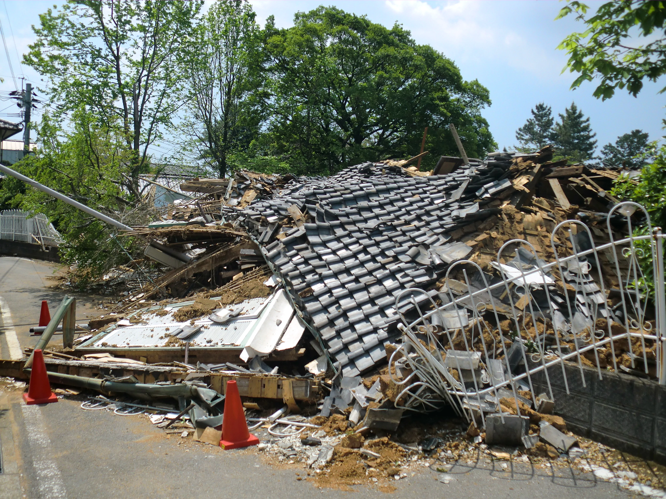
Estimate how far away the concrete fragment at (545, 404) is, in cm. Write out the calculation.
Opposite edges: (545, 392), (545, 413)
Physical span ≈ 21.5 cm
Apparent span = 413 − 392 = 21 px
Focal length ≈ 460 px
Depth = focal length × physical span / apparent span = 460 × 21.5 / 21 = 471.0 cm
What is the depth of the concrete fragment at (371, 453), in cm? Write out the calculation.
Opposite edges: (359, 449), (380, 457)
Physical span ≈ 21.8 cm
Apparent span = √((380 − 359)² + (457 − 449)²) = 22 px
Depth = focal length × physical span / apparent span = 460 × 21.8 / 22 = 455.8 cm
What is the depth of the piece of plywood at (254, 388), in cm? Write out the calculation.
Opposite edges: (255, 376), (253, 397)
Physical span ≈ 26.4 cm
Apparent span = √((255 − 253)² + (397 − 376)²) = 21 px
Depth = focal length × physical span / apparent span = 460 × 26.4 / 21 = 578.3 cm
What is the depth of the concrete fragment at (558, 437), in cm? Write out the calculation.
Opposite edges: (539, 422), (575, 442)
Physical span ≈ 40.4 cm
Apparent span = √((575 − 539)² + (442 − 422)²) = 41 px
Depth = focal length × physical span / apparent span = 460 × 40.4 / 41 = 453.3 cm
